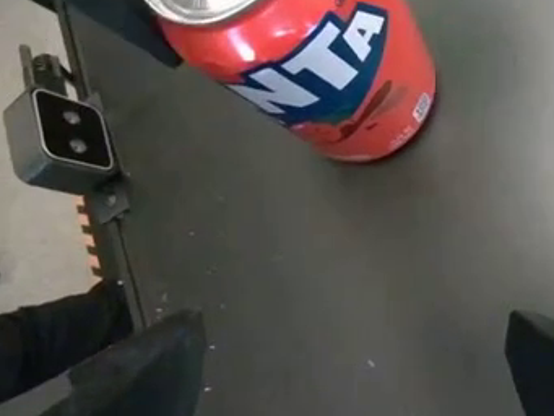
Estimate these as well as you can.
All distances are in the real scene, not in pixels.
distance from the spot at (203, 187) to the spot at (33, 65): 12.3 centimeters
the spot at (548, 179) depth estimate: 20.1 centimeters
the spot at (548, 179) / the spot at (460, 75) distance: 5.8 centimeters
